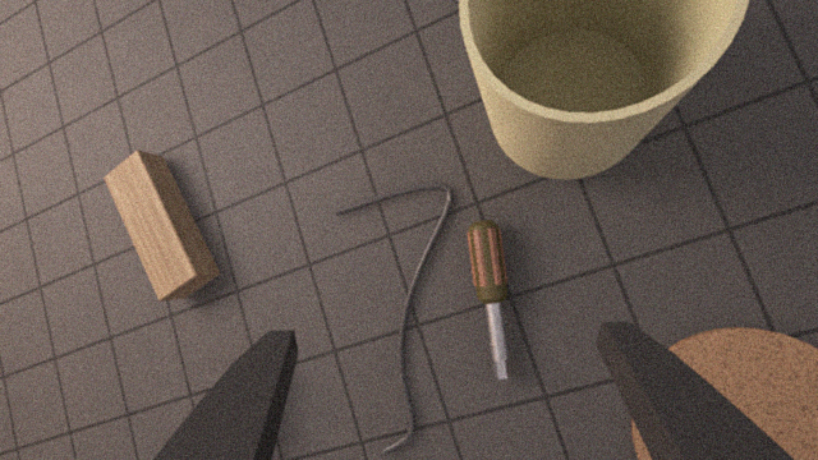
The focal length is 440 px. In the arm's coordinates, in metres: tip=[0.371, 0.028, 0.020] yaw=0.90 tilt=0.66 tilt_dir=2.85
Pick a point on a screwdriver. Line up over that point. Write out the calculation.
Screwdriver: pixel (491, 288)
Spot straight below the gripper: (489, 294)
Error right in the picture ≈ 0.000 m
Error up in the picture ≈ 0.004 m
Picture right, in the arm's axes = (cos(yaw), sin(yaw)) = (cos(0.90), sin(0.90)) = (0.622, 0.783)
Picture up, in the arm's axes = (-sin(yaw), cos(yaw)) = (-0.783, 0.622)
Move = error right · picture right + error up · picture up = 0.000 · (0.622, 0.783) + 0.004 · (-0.783, 0.622) = (-0.003, 0.002) m
Target = tip + move = (0.371, 0.028) + (-0.003, 0.002) = (0.368, 0.030) m
Distance to move = √((-0.003)² + 0.002²) = 0.004 m
Already lined up (within 0.02 m)? 0.004 < 0.02, so yes
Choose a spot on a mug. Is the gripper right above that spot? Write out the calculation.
Mug: pixel (588, 72)
Spot straight below the gripper: (489, 294)
Error right in the picture ≈ 0.055 m
Error up in the picture ≈ 0.119 m
Picture right, in the arm's axes = (cos(yaw), sin(yaw)) = (cos(0.90), sin(0.90)) = (0.622, 0.783)
Picture up, in the arm's axes = (-sin(yaw), cos(yaw)) = (-0.783, 0.622)
Move = error right · picture right + error up · picture up = 0.055 · (0.622, 0.783) + 0.119 · (-0.783, 0.622) = (-0.059, 0.117) m
Target = tip + move = (0.371, 0.028) + (-0.059, 0.117) = (0.312, 0.145) m
Distance to move = √((-0.059)² + 0.117²) = 0.131 m
Lined up (within 0.02 m)? 0.131 ≥ 0.02, so no
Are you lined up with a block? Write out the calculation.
Block: pixel (161, 226)
Spot straight below the gripper: (489, 294)
Error right in the picture ≈ -0.210 m
Error up in the picture ≈ 0.044 m
Picture right, in the arm's axes = (cos(yaw), sin(yaw)) = (cos(0.90), sin(0.90)) = (0.622, 0.783)
Picture up, in the arm's axes = (-sin(yaw), cos(yaw)) = (-0.783, 0.622)
Move = error right · picture right + error up · picture up = -0.210 · (0.622, 0.783) + 0.044 · (-0.783, 0.622) = (-0.165, -0.137) m
Target = tip + move = (0.371, 0.028) + (-0.165, -0.137) = (0.206, -0.109) m
Distance to move = √((-0.165)² + (-0.137)²) = 0.214 m
Lined up (within 0.02 m)? 0.214 ≥ 0.02, so no
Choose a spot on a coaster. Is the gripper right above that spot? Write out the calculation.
Coaster: pixel (758, 382)
Spot straight below the gripper: (489, 294)
Error right in the picture ≈ 0.124 m
Error up in the picture ≈ -0.042 m
Picture right, in the arm's axes = (cos(yaw), sin(yaw)) = (cos(0.90), sin(0.90)) = (0.622, 0.783)
Picture up, in the arm's axes = (-sin(yaw), cos(yaw)) = (-0.783, 0.622)
Move = error right · picture right + error up · picture up = 0.124 · (0.622, 0.783) + (-0.042) · (-0.783, 0.622) = (0.110, 0.071) m
Target = tip + move = (0.371, 0.028) + (0.110, 0.071) = (0.481, 0.099) m
Distance to move = √(0.110² + 0.071²) = 0.131 m
Lined up (within 0.02 m)? 0.131 ≥ 0.02, so no
